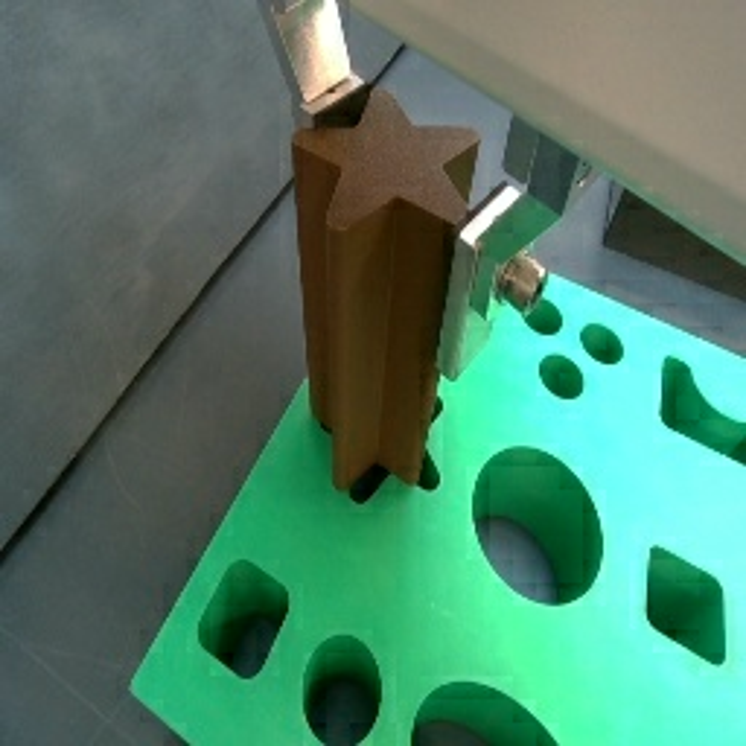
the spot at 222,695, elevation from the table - 49 millimeters
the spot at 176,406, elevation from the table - 0 millimeters
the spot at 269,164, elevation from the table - 17 millimeters
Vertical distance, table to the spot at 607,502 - 49 millimeters
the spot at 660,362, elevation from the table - 50 millimeters
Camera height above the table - 217 millimeters
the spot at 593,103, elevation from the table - 187 millimeters
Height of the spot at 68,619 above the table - 0 millimeters
